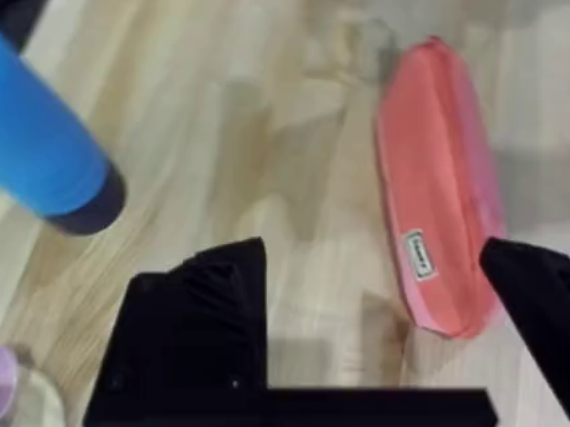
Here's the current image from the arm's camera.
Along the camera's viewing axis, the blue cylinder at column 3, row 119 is 25.7 centimeters out.
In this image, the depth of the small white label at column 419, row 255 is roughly 36.8 centimeters.
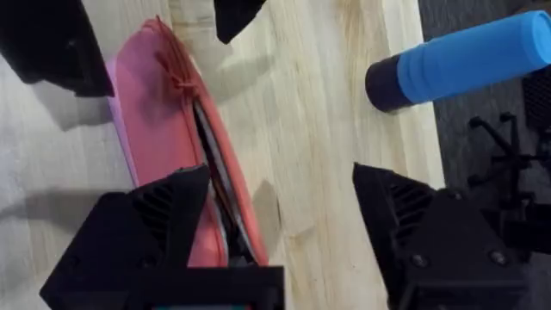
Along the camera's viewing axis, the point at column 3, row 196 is 24.6 centimeters out.
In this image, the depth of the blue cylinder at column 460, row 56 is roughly 33.5 centimeters.
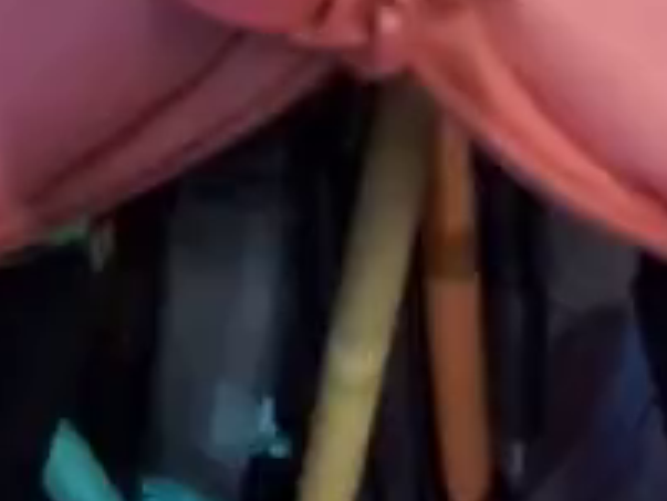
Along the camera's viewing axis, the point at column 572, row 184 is 14.2 centimeters out.
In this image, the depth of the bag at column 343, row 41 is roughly 13.0 centimeters.
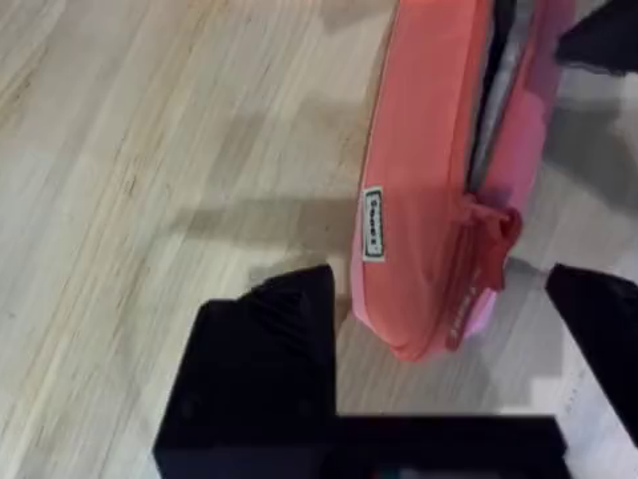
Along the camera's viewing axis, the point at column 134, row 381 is 28.1 centimeters out.
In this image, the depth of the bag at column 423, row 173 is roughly 21.3 centimeters.
